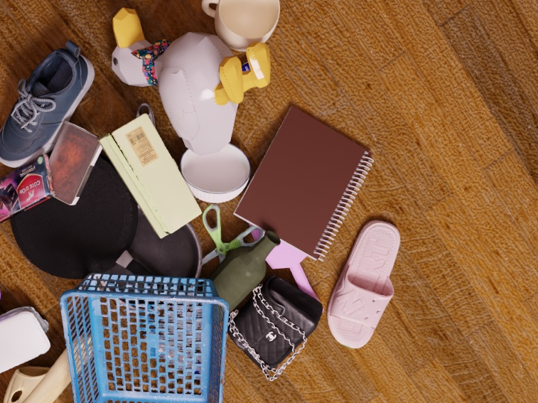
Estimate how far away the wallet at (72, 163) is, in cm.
107.9
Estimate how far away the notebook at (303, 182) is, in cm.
110.4
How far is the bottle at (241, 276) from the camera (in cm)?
111.2
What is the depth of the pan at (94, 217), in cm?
110.7
